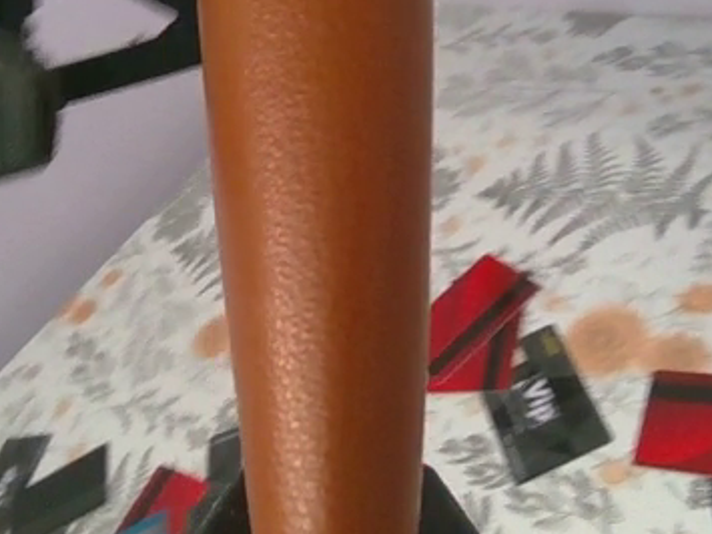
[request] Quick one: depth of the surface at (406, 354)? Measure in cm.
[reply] 6 cm
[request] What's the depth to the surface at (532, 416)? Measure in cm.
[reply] 46 cm
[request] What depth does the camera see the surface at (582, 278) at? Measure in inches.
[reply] 20 in
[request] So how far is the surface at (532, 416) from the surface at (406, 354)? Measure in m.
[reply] 0.42 m
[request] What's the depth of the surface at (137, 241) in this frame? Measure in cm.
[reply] 78 cm
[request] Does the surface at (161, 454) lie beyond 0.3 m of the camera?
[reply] Yes
